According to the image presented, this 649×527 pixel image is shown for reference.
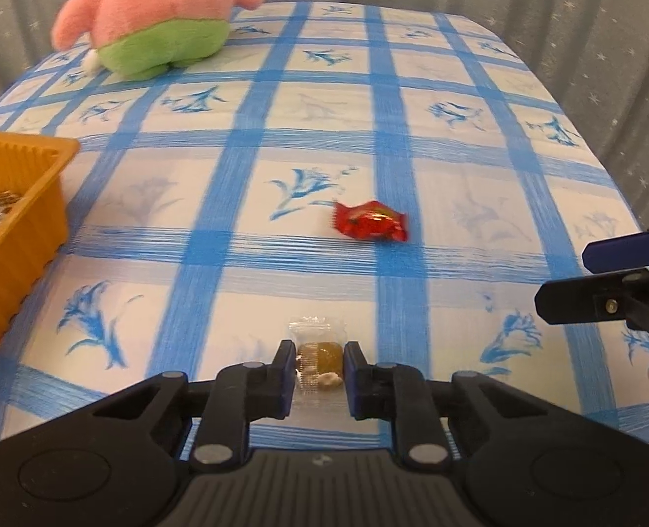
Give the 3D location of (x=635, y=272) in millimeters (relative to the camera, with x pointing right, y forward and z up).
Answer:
(119, 104, -4)

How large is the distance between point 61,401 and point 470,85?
45.2 centimetres

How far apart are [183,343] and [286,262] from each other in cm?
7.5

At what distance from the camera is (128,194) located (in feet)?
0.807

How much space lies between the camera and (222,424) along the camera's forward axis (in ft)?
0.232

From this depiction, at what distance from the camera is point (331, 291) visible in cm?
20.2

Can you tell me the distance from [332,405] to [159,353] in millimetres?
94

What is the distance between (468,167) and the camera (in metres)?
0.266

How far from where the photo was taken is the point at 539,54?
62.4 centimetres

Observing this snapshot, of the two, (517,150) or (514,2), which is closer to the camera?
(517,150)

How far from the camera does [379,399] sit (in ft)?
0.310

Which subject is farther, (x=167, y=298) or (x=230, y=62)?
(x=230, y=62)

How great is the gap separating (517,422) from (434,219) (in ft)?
0.598

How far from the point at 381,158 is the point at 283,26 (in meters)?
0.336

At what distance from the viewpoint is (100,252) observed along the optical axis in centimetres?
21.5

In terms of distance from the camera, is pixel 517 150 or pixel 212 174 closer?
pixel 212 174

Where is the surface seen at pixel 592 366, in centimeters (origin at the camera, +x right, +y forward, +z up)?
(15.9, 17.1, -6.2)

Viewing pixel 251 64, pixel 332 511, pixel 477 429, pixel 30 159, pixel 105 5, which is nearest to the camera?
pixel 332 511

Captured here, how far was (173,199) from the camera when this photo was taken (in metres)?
0.243

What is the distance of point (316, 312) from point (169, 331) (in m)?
0.081

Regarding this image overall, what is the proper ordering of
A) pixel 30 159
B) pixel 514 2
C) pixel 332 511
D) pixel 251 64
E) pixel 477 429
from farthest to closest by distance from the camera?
pixel 514 2, pixel 251 64, pixel 30 159, pixel 477 429, pixel 332 511

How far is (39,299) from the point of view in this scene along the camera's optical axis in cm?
19.1

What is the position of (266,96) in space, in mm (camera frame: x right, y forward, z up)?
(-55, 318, 157)
